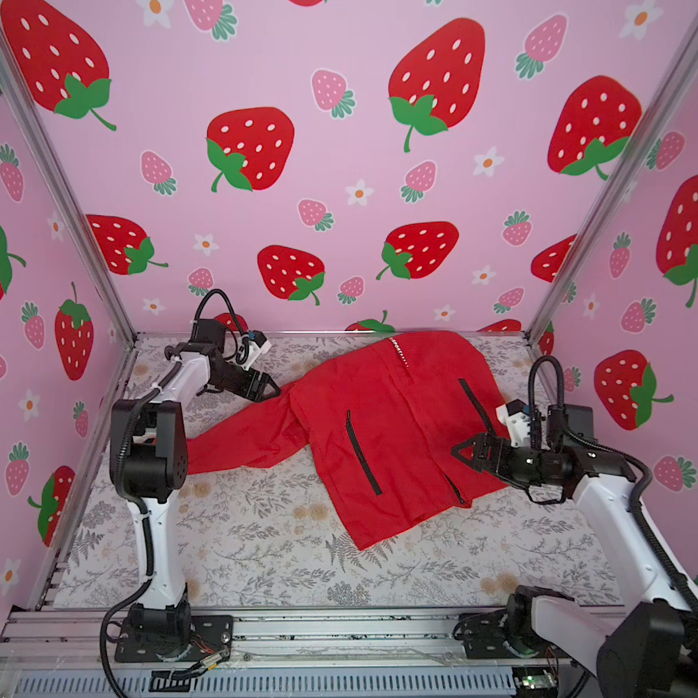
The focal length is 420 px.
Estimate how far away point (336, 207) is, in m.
0.984
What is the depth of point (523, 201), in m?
1.178
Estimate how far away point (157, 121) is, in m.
0.836
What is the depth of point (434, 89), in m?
0.800
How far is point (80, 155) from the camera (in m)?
0.873
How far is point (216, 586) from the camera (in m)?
0.809
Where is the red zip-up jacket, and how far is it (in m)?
(381, 423), 0.964 m
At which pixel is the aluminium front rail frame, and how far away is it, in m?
(66, 654), 0.735 m
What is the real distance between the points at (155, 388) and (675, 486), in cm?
93.5
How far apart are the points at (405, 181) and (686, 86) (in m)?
0.507
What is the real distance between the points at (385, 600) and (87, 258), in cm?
100.3
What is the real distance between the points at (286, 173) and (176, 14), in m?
0.318
